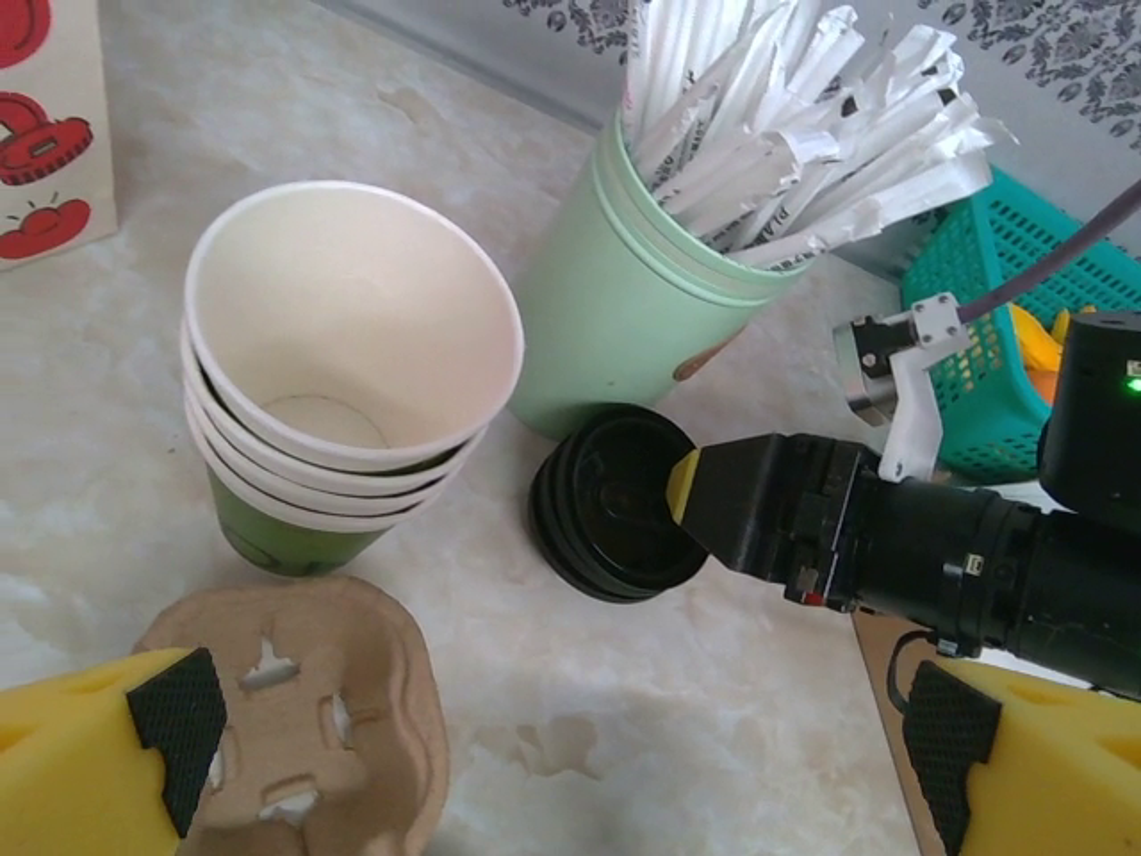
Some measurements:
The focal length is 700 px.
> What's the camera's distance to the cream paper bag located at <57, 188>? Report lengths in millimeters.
about 286 mm
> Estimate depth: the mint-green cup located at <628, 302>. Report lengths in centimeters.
about 29.7 cm
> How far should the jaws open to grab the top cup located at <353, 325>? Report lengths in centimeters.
about 8.6 cm
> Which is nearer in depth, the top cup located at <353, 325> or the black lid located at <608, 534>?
the top cup
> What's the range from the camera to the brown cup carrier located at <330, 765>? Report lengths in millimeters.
about 269 mm
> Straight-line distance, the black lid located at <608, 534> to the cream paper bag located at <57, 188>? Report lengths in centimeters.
about 27.9 cm
